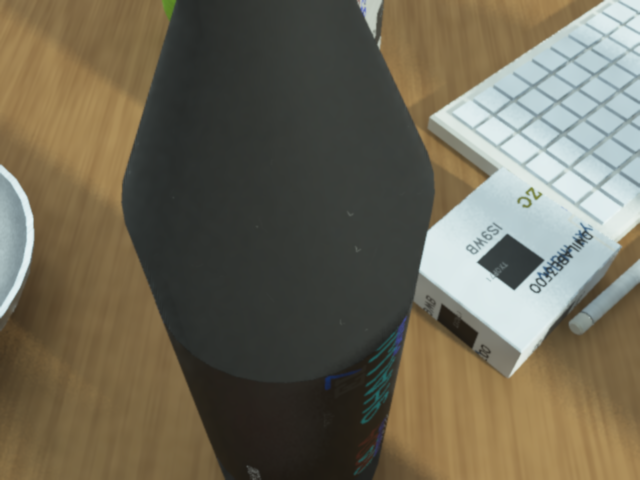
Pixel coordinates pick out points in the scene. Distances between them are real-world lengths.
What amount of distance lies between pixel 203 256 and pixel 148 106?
33 mm

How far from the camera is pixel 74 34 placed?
0.490m

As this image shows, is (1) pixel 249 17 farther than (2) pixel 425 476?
No

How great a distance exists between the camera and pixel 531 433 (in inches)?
12.62

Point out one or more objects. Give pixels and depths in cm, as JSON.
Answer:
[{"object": "box", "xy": [509, 269], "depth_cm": 33.8}]

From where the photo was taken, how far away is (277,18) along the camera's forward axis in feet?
0.367

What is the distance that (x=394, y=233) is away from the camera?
14.8 cm

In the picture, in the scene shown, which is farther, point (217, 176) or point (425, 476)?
point (425, 476)

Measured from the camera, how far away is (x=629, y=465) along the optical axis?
31.2cm

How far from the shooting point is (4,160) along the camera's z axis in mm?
420

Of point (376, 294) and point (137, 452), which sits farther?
point (137, 452)

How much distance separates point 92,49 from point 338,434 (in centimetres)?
36.8

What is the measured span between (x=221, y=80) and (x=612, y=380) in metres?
0.285

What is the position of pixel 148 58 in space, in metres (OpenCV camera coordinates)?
(-0.119, -0.125, 0.475)

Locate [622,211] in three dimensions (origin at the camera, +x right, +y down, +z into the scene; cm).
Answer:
(16.7, -1.6, 37.9)

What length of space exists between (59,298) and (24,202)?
55 millimetres

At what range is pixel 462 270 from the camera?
33.8cm

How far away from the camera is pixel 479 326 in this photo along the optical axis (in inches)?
12.85
